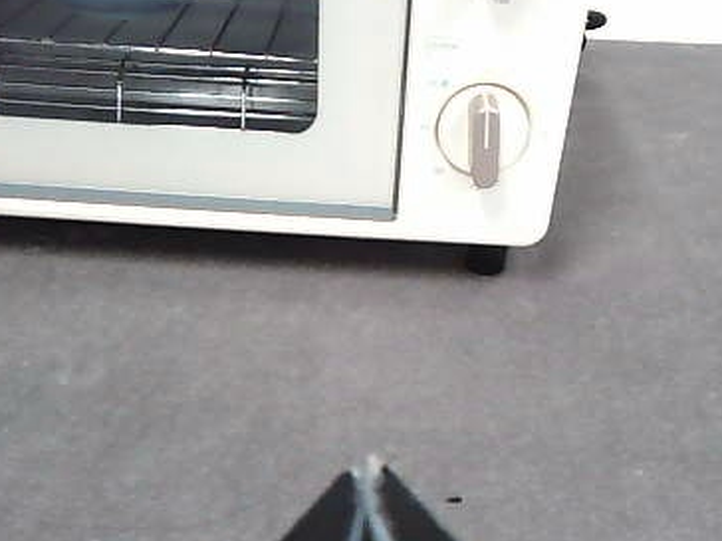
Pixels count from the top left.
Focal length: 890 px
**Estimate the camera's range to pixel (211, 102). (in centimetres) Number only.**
35.6

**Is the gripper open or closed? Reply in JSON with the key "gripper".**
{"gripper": "closed"}

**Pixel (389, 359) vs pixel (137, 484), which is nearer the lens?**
pixel (137, 484)

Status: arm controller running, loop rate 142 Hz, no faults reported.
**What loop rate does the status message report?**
The reported loop rate is 142 Hz.

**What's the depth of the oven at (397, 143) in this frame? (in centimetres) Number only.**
36.3

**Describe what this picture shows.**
A white toaster oven with a glass door and a control dial sits on a grey surface, with the dark tip of a gripper visible at the bottom edge.

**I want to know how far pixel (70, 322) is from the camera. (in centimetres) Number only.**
35.9

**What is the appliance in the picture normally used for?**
Toasting or baking food

